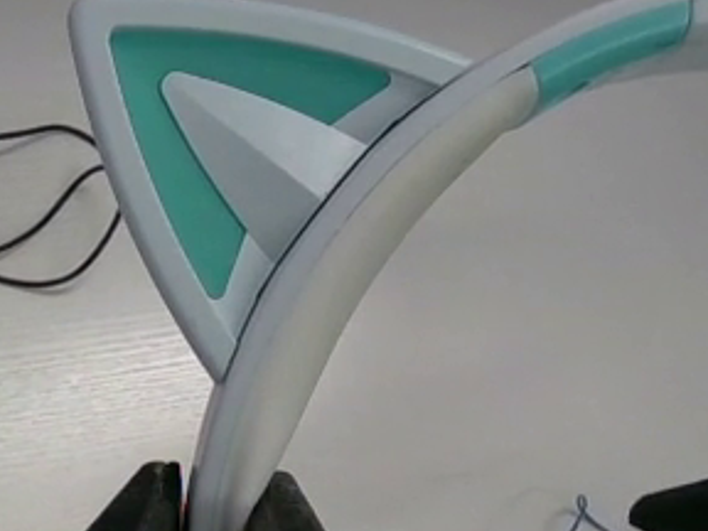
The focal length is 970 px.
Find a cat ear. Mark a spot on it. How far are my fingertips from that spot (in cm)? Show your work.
Where the fingertips would meet: pixel (217, 485), depth: about 14.9 cm
Cat ear: pixel (234, 106), depth: about 12.5 cm
Forward = object depth - fingertip depth = 12.5 - 14.9 = -2.4 cm
Right of the fingertips: about 0.3 cm
Down from the fingertips: about -5.2 cm
Straight-line distance = sqrt(forward^2 + right^2 + down^2) = sqrt((-2.4)^2 + 0.3^2 + (-5.2)^2) = 5.7 cm
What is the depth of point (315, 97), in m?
0.126
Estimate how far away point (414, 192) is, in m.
0.124
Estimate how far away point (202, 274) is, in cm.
12.5
